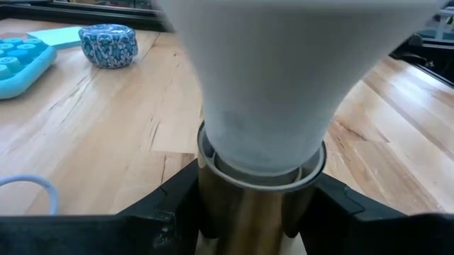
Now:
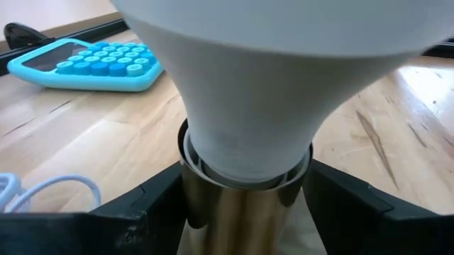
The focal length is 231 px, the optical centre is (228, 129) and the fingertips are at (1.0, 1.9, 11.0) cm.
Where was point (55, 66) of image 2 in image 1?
out of view
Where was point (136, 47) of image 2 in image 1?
[1, 44]
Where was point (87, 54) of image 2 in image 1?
out of view
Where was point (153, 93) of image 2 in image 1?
[31, 98]
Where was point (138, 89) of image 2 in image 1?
[7, 96]
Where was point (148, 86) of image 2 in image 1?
[23, 90]
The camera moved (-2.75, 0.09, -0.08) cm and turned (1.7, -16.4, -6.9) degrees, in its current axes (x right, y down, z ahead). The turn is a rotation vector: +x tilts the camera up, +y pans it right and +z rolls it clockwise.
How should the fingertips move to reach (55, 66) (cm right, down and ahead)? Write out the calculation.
Match in image 1: out of view, so can't triangulate
Depth by eye ≈ 25.0 cm
Right of the camera ≈ -19.0 cm
Down from the camera ≈ -7.0 cm
From the fingertips = (right, down, depth) − fingertips = (-19.0, -7.0, 25.0) − (1.0, 1.9, 11.0) = (-20.0, -8.9, 14.0) cm
Would closing now pinch that exact spot? no
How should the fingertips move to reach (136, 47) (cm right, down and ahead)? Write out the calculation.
Match in image 1: (1, 44)
Lens distortion: small
With the camera's turn undone = (1, 44) rotated by (-1.7, 16.4, 6.9) degrees = (114, 49)
Disparity in x = 114 − 136 = -22 px
Pixels from centre = 114 − 228 = -114 px
Depth = (focal length × move right − pixels from centre × move ahead) / disparity = (231 × (-2.75) − (-114) × (-0.08)) / (-22) = (-635.25 − 9.12) / (-22) = -644.37 / (-22) = 29.3 cm
Right of the camera ≈ -11.8 cm
Down from the camera ≈ -10.5 cm
From the fingertips = (right, down, depth) − fingertips = (-11.8, -10.5, 29.3) − (1.0, 1.9, 11.0) = (-12.8, -12.4, 18.3) cm
Would closing now pinch that exact spot? no
